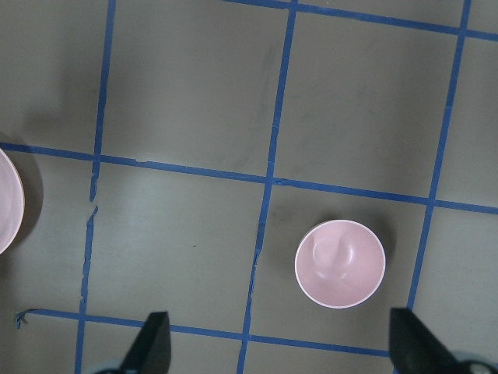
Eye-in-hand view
Q: How much is the width of the small pink bowl at [339, 266]?
A: 11.7cm.
Q: What's the depth of the small pink bowl at [339, 266] in this frame?
A: 52.7cm.
